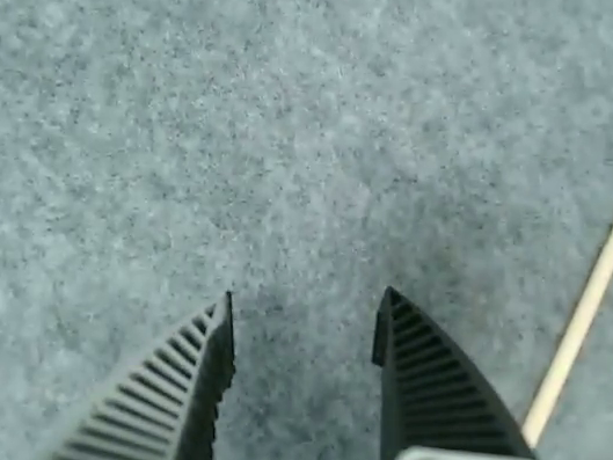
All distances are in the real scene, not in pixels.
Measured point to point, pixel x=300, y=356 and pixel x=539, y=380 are 75 millimetres apart.
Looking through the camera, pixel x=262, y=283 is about 152 millimetres away.
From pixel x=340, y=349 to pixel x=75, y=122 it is 100 millimetres.
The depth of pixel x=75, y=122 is 147 millimetres.
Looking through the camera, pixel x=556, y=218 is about 170 millimetres away.
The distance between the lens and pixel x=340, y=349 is 153 millimetres.
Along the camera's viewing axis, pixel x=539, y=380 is 163 millimetres out.
